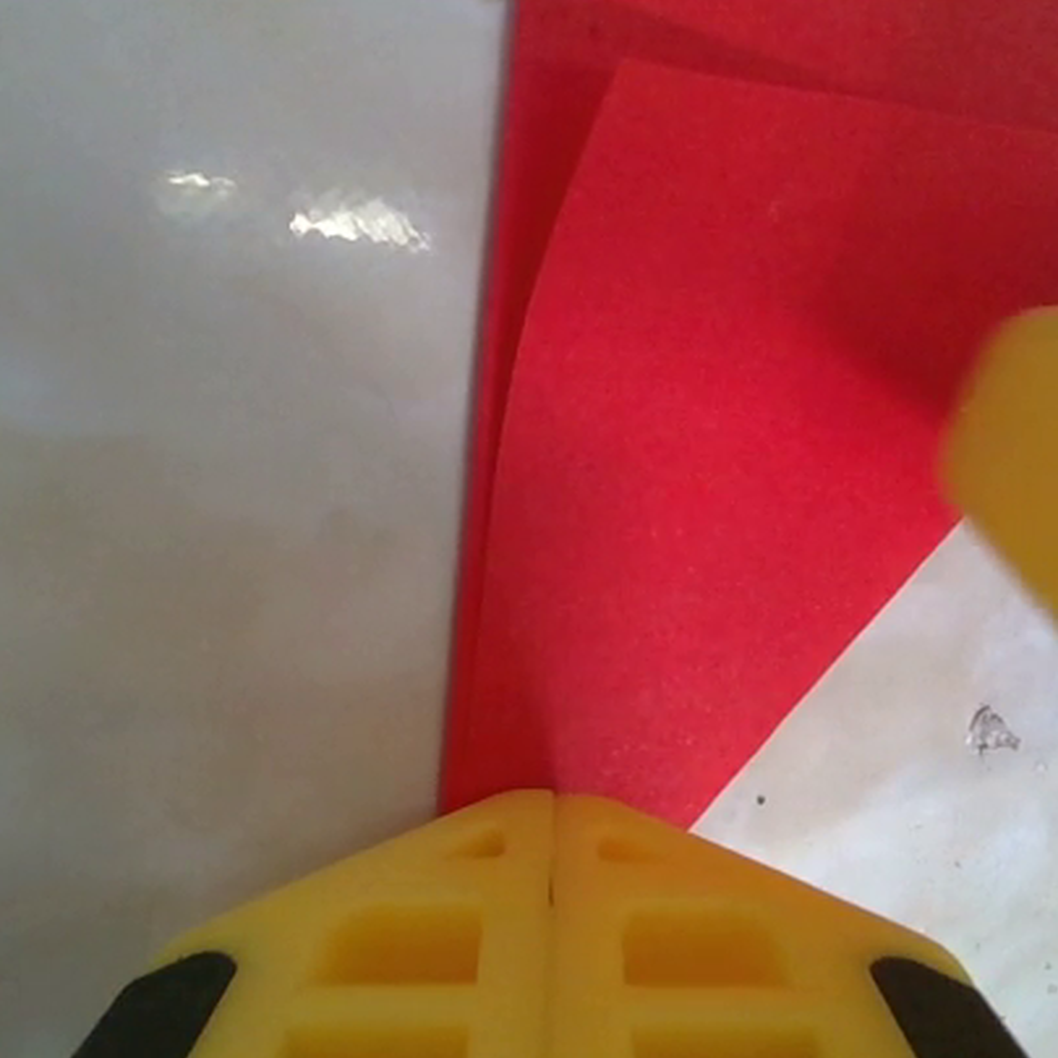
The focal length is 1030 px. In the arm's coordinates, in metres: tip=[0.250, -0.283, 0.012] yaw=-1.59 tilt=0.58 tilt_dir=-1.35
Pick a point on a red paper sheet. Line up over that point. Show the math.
Red paper sheet: at (779, 259)
Where the gripper would land: (544, 836)
Offset right in the picture ≈ 0.024 m
Offset up in the picture ≈ 0.051 m
Picture right, in the arm's axes = (cos(yaw), sin(yaw)) = (cos(-1.59), sin(-1.59)) = (-0.019, -1.000)
Picture up, in the arm's axes = (-sin(yaw), cos(yaw)) = (1.000, -0.019)
Move = offset right × picture right + offset up × picture up = 0.024 × (-0.019, -1.000) + 0.051 × (1.000, -0.019) = (0.051, -0.025) m
Target = tip + move = (0.250, -0.283) + (0.051, -0.025) = (0.301, -0.308) m
Distance to move = √(0.051² + (-0.025)²) = 0.057 m
Lined up already (within 0.02 m)? 0.057 ≥ 0.02, so no
